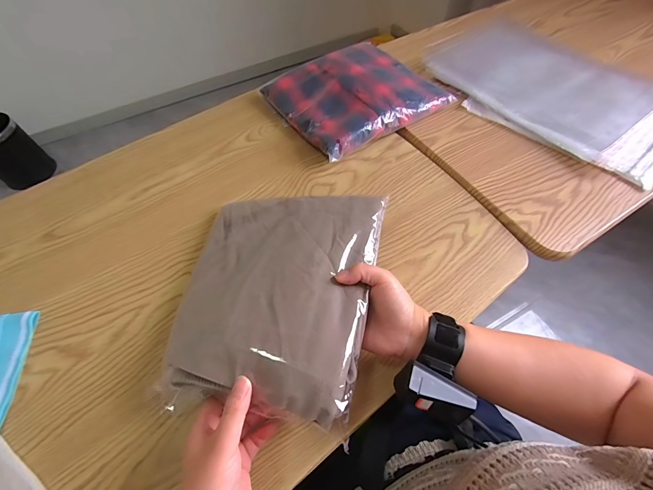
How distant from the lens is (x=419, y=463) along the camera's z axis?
0.397m

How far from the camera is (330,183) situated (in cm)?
50.8

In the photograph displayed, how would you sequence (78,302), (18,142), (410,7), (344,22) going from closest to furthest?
(78,302) < (18,142) < (410,7) < (344,22)

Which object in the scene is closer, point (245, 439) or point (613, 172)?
point (245, 439)

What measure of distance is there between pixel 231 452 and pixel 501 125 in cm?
63.5

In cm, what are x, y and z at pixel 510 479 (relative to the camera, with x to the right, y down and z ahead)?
(12.3, 15.6, 20.7)

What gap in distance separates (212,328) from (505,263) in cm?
38.8

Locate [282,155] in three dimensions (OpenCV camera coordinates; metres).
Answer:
(-0.078, -0.159, 0.551)

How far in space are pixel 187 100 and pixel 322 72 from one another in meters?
1.825

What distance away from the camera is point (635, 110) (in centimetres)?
55.9

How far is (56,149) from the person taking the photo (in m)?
1.759

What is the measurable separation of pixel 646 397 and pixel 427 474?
0.701ft

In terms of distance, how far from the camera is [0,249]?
462 millimetres

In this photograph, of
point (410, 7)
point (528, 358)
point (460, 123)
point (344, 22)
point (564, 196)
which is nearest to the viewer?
point (528, 358)

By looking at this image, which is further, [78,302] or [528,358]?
[78,302]

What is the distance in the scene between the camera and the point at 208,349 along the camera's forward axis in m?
0.301

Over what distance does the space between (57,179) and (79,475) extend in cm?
45.2

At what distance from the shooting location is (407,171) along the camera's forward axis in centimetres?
52.4

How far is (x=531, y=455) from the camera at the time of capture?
0.220 metres

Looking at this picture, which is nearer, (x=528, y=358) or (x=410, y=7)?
(x=528, y=358)

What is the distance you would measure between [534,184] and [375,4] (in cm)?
220.8

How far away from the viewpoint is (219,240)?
41.7 centimetres

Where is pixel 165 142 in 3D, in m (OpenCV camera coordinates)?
(-0.298, -0.191, 0.580)
